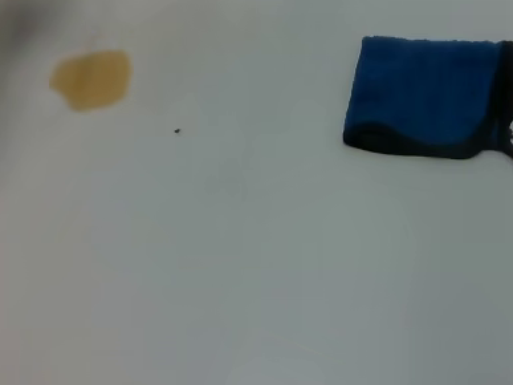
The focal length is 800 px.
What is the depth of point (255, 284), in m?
0.53
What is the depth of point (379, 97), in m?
0.61
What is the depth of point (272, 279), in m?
0.53
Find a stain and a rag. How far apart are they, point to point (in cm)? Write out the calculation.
Stain: pixel (90, 77), depth ~ 62.4 cm
Rag: pixel (434, 97), depth ~ 60.6 cm
Offset across the image ~ 26.3 cm
Depth offset = 62.4 - 60.6 = 1.8 cm
Total distance = sqrt(offset across the image**2 + depth offset**2) = sqrt(26.3**2 + 1.8**2) = 26.4 cm
